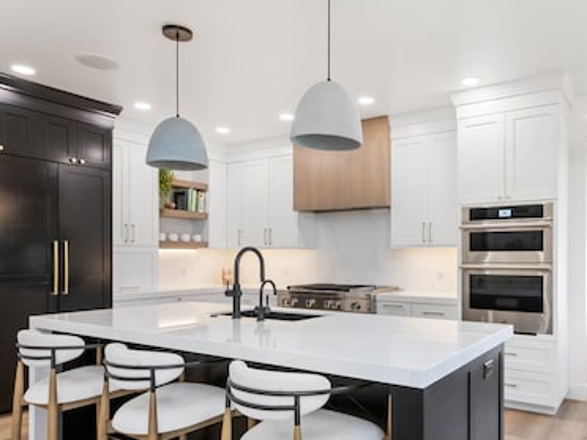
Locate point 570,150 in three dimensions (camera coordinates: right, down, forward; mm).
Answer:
(2541, -646, 4145)

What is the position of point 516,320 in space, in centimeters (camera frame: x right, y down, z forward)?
(182, 82, 366)

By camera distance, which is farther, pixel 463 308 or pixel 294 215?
pixel 294 215

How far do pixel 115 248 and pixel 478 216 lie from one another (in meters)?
3.64

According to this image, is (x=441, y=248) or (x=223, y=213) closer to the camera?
(x=441, y=248)

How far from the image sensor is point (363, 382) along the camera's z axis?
196 cm

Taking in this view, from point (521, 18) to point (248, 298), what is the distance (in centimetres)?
422

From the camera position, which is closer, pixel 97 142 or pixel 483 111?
pixel 483 111

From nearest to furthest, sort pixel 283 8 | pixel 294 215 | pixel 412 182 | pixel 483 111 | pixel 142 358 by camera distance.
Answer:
pixel 142 358 → pixel 283 8 → pixel 483 111 → pixel 412 182 → pixel 294 215

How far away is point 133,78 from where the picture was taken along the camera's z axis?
425cm

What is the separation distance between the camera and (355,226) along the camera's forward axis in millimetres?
5626

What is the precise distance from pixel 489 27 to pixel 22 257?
393 centimetres

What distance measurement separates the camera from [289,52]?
354cm

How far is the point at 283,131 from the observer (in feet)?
18.8

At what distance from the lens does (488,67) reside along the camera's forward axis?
11.5 ft

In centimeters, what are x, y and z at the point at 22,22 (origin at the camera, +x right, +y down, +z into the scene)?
(-159, -118, 337)

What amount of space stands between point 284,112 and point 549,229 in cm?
276

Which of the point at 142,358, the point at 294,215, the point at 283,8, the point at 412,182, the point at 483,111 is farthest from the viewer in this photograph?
the point at 294,215

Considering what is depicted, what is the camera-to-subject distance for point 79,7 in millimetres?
3108

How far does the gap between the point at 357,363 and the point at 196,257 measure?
16.9ft

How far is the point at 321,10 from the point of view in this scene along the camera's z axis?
2899 millimetres

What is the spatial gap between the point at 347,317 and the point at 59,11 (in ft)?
8.01

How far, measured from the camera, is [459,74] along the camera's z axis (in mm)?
3692
